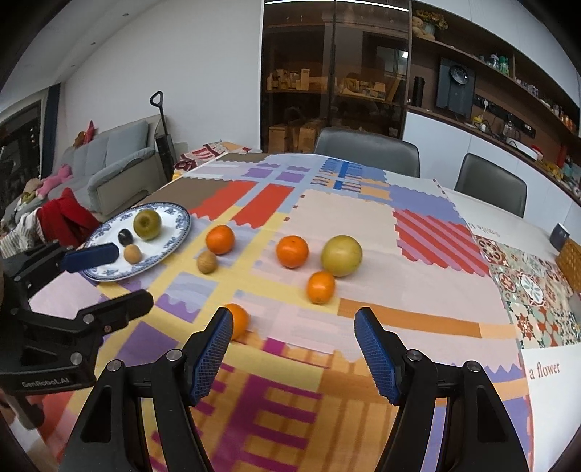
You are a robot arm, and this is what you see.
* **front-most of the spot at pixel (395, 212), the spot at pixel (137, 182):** the spot at pixel (395, 212)
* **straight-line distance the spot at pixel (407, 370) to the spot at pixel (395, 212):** 15.9 in
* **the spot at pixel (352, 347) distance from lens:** 7.8 in
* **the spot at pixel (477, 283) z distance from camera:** 10.3 in
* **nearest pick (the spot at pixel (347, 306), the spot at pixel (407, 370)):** the spot at pixel (407, 370)
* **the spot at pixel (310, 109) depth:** 47.1 in
